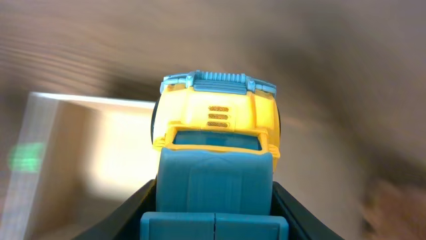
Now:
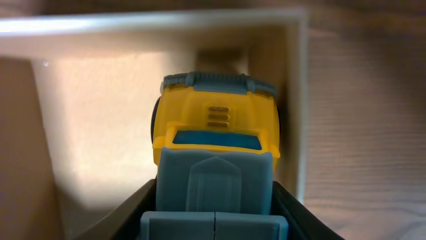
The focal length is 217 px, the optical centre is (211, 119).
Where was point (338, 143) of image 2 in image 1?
hidden
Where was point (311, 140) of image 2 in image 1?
hidden
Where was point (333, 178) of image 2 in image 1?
hidden
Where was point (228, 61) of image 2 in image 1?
hidden
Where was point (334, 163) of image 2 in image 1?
hidden
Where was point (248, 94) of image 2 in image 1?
moved
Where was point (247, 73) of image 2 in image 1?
hidden
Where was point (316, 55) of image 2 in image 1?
hidden
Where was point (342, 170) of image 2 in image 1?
hidden
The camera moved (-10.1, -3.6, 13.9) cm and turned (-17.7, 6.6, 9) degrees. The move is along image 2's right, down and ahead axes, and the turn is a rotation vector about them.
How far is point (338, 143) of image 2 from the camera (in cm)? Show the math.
In image 1: hidden, so can't triangulate
Depth by eye ≈ 20.3 cm
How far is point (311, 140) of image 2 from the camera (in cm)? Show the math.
In image 1: hidden, so can't triangulate
Depth by eye ≈ 20.1 cm
